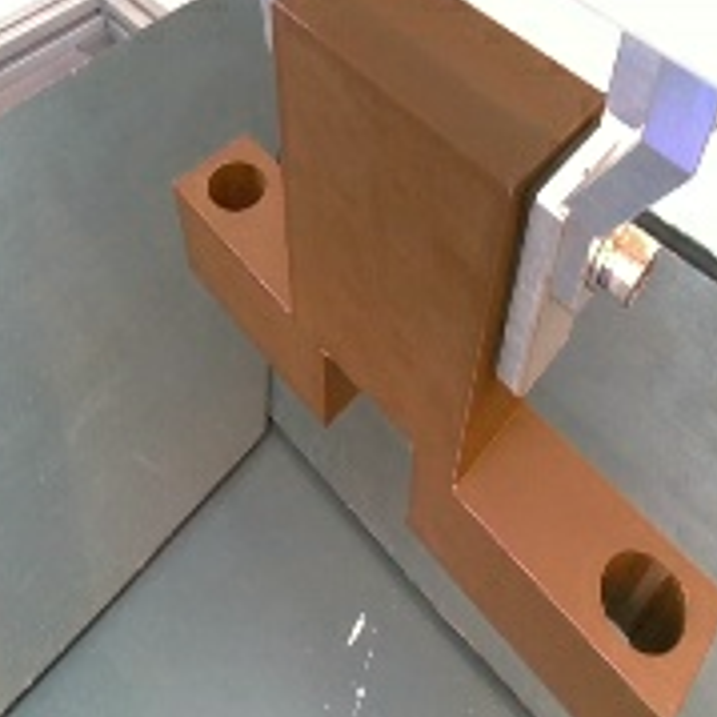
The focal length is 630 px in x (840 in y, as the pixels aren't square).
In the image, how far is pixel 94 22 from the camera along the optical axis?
79.0cm

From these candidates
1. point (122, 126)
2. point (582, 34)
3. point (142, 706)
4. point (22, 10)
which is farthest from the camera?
point (22, 10)

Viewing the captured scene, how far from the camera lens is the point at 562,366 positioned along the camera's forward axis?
1.117 ft

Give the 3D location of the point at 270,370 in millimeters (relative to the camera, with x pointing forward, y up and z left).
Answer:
(440, -6, 61)

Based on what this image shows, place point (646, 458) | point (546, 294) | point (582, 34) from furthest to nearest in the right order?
point (582, 34), point (646, 458), point (546, 294)

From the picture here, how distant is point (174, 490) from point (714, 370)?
0.314 metres

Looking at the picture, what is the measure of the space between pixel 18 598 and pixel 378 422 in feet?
0.720

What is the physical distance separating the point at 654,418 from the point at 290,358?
0.683 ft

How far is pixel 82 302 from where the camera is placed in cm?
37.1

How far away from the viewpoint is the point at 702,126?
0.089m

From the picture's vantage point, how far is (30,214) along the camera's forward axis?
35.6 centimetres

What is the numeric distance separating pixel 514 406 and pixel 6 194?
0.305 m

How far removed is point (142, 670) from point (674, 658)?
1.021 ft

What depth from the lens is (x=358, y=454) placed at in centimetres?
40.4

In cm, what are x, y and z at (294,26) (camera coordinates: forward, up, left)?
(13.2, 5.2, 1.3)

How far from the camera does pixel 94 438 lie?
374 millimetres

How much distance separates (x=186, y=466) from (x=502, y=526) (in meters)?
0.288

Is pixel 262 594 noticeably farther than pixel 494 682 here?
Yes

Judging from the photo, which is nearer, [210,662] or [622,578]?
[622,578]

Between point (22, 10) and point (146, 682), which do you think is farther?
point (22, 10)

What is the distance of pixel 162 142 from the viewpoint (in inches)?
15.56

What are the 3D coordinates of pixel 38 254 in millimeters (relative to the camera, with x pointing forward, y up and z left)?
(358, 44, 181)

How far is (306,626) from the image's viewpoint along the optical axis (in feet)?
1.240
